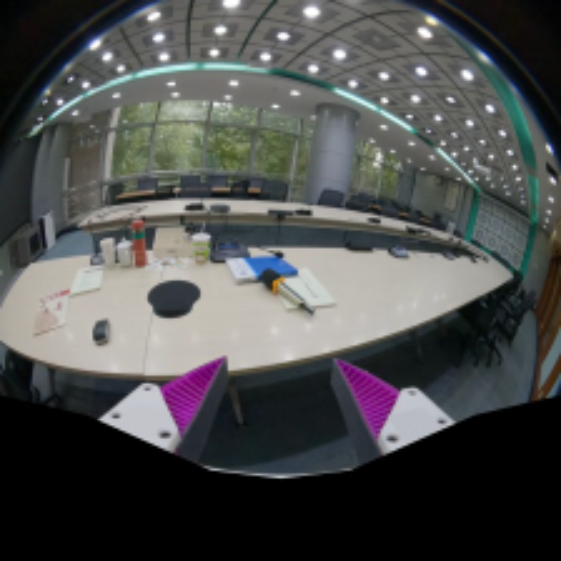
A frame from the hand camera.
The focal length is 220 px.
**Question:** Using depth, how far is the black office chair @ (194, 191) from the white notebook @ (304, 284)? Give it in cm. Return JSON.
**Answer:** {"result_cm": 256.4}

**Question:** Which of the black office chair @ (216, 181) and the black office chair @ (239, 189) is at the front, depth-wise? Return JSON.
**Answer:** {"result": "black office chair @ (239, 189)"}

